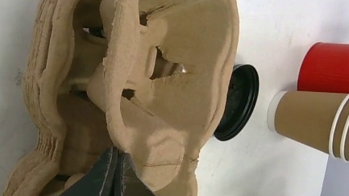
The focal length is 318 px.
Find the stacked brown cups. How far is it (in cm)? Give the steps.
Position in the image: (311, 118)
Opposite edges: (315, 148), (334, 92)
Span in pixels = √((334 - 315)² + (148 - 92)²) = 59 px
Real span ≈ 7.5 cm
Depth = focal length × real span / span in pixels = 318 × 7.5 / 59 = 40.4 cm
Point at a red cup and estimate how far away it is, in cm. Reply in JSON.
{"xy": [343, 68], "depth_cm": 44.3}
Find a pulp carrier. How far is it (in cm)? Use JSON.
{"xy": [182, 61], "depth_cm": 20.0}
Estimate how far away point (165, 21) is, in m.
0.190
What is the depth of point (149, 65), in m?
0.199
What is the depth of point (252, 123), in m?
0.438
